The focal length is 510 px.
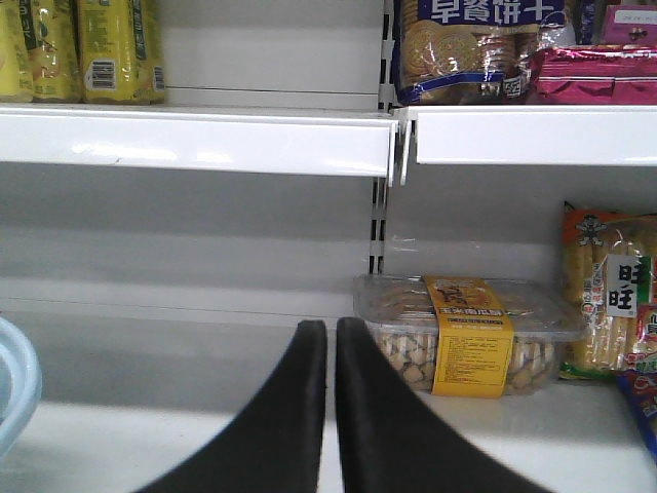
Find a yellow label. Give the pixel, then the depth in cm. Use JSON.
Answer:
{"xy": [461, 335], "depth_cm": 50.8}

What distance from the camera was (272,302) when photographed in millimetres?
698

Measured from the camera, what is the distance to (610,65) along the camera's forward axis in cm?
34.7

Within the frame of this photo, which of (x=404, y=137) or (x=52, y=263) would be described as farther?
(x=52, y=263)

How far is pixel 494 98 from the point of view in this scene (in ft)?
1.65

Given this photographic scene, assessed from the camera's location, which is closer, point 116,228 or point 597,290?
point 597,290

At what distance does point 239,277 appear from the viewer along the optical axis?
69.3cm

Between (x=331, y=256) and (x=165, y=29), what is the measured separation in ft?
1.13

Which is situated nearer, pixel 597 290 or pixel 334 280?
pixel 597 290

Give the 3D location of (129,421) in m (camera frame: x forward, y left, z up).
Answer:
(0.499, 0.195, -0.189)

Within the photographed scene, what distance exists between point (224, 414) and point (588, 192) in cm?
49.2

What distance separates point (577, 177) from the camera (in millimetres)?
622

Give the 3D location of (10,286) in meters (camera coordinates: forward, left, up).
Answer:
(0.724, 0.451, -0.082)

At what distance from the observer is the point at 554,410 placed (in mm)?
526

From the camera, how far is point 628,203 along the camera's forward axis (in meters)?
0.62

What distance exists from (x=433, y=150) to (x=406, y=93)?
0.900 feet

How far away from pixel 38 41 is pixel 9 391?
30.9cm

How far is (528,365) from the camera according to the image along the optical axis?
20.74 inches
